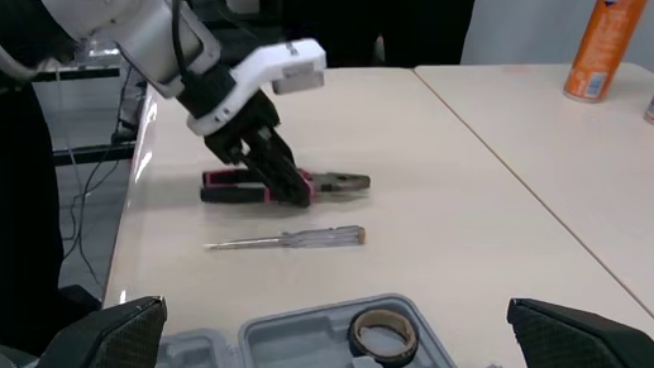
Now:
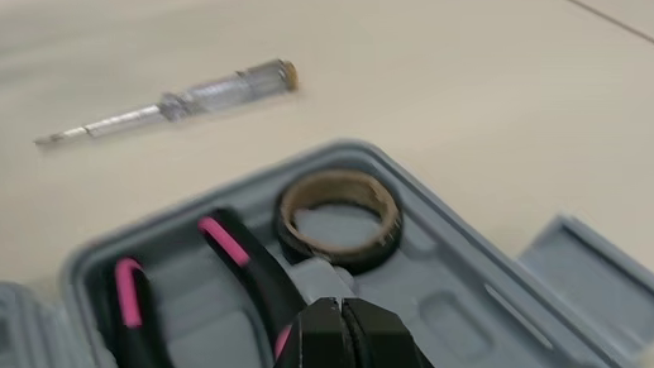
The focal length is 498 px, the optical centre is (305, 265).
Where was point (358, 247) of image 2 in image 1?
[390, 355]
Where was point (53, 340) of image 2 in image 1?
[233, 364]
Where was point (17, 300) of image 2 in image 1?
[218, 341]
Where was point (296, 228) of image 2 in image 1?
[360, 337]
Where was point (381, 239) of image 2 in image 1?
[403, 354]
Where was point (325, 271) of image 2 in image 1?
[371, 363]
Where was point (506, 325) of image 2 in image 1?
out of view
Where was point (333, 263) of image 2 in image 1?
[376, 360]
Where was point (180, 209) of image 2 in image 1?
[302, 312]
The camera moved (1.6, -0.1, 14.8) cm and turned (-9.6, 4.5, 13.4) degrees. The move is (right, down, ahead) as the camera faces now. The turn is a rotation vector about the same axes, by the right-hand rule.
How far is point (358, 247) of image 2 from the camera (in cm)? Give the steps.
In image 1: (390, 355)
Lens distortion: small
Without the rotation = (390, 355) rotated by (9.6, -4.5, -13.4) degrees = (358, 254)
Shift in y = 254 − 247 = 7 px, too small to triangulate
Depth by eye ≈ 15.5 cm
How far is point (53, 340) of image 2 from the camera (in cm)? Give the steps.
In image 1: (233, 364)
Lens distortion: small
Without the rotation = (233, 364) rotated by (9.6, -4.5, -13.4) degrees = (210, 299)
Shift in x = 210 − 53 = 157 px
Pixels from centre = 210 − 305 = -95 px
Depth = (focal length × move right − pixels from centre × move ahead) / shift = (498 × 1.6 − (-95) × 14.8) / 157 = (796.8 − (-1406)) / 157 = 2202.8 / 157 = 14.0 cm
